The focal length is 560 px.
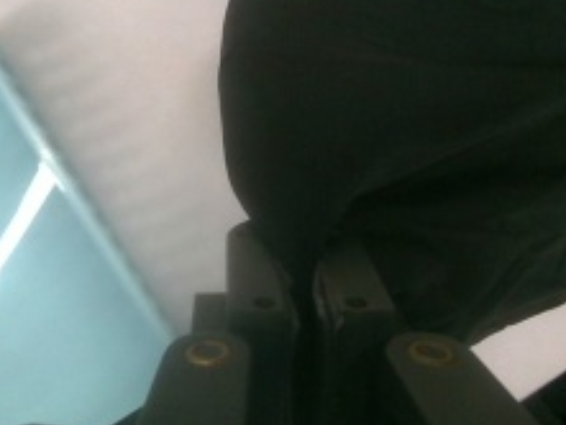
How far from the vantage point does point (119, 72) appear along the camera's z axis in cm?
30.2

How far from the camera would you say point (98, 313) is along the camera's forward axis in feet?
0.993

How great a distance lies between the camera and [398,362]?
0.072 m

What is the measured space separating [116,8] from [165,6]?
27 mm

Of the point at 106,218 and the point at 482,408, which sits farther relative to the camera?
the point at 106,218

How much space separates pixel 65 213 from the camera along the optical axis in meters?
0.297

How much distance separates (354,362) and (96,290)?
24.9 cm

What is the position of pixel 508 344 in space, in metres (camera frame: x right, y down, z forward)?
(0.139, 0.082, 0.355)

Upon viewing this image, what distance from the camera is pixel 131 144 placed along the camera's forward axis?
305 millimetres

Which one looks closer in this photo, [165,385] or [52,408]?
[165,385]

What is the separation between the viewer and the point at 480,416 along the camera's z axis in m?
0.062

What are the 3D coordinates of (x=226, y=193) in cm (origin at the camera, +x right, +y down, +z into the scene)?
(-3.3, -1.1, 31.6)

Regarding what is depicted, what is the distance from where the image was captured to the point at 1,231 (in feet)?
0.956

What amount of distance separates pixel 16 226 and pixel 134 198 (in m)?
0.066

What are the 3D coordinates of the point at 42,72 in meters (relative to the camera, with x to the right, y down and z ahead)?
(-0.131, -0.076, 0.294)

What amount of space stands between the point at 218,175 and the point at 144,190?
0.140 ft

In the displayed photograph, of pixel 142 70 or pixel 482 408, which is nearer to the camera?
pixel 482 408

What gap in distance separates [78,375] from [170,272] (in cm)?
7.8

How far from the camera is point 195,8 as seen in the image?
30.8 centimetres

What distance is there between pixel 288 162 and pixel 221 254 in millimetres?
205

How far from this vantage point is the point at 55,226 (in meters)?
0.296
